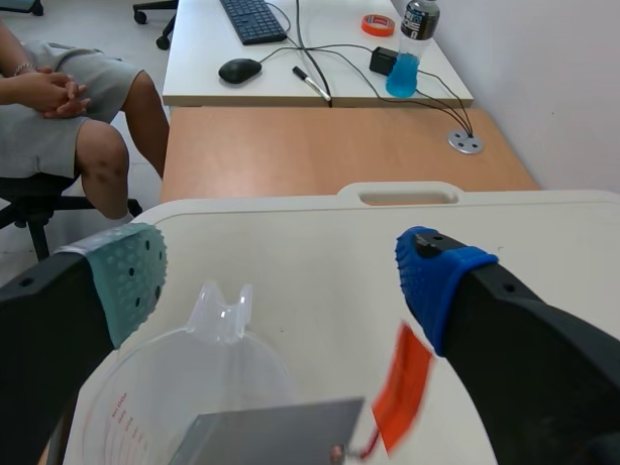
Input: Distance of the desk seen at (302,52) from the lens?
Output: 0.94m
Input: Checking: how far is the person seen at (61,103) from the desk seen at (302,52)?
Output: 0.56m
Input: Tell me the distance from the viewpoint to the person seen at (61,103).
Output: 0.88m
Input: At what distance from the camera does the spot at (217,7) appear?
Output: 1.05m
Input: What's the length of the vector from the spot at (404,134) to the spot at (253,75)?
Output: 0.35m
